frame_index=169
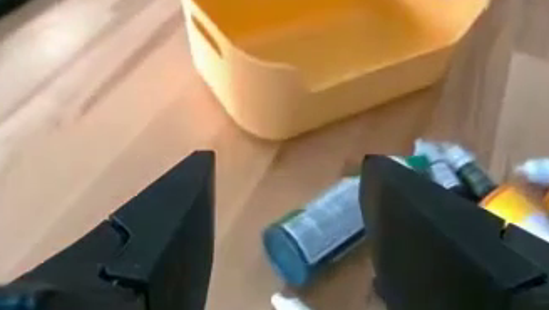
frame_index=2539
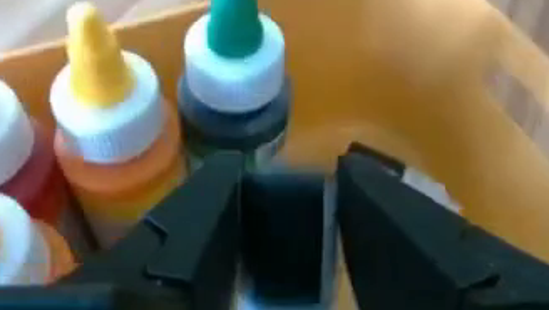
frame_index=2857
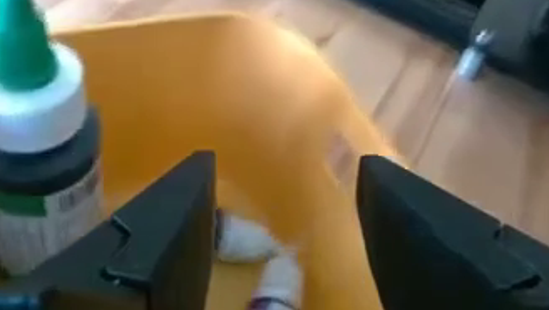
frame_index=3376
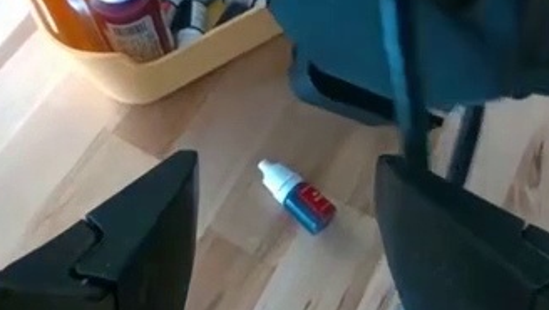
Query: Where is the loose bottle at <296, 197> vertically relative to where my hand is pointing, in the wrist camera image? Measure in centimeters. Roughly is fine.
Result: 10 down
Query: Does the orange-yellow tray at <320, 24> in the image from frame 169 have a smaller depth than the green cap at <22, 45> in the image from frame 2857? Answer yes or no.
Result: No.
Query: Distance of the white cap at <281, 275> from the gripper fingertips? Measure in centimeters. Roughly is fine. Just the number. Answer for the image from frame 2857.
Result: 10
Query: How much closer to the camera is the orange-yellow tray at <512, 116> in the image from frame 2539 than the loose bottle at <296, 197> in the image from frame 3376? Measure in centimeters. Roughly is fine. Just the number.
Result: 10
